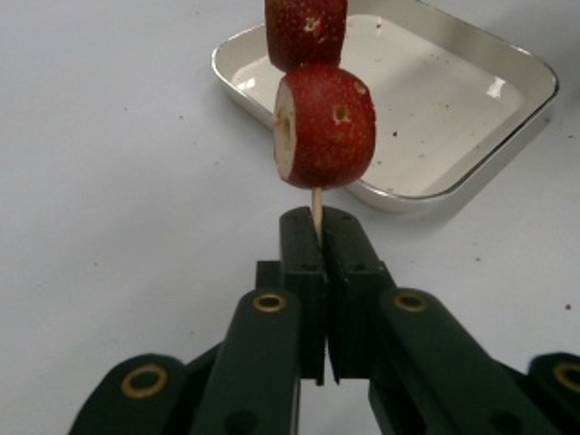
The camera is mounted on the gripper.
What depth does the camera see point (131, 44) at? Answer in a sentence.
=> Point (131, 44) is at a depth of 9.8 inches.
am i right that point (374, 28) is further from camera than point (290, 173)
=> yes
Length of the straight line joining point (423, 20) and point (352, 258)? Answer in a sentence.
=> The actual distance between point (423, 20) and point (352, 258) is close to 9.4 inches.
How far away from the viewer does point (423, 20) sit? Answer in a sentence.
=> The image puts point (423, 20) at a depth of 10.3 inches.
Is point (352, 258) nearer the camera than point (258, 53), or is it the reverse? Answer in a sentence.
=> Depth-wise, of point (352, 258) and point (258, 53), the nearer is point (352, 258).
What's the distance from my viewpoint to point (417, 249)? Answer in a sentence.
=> In camera coordinates, point (417, 249) has a depth of 6.7 inches.
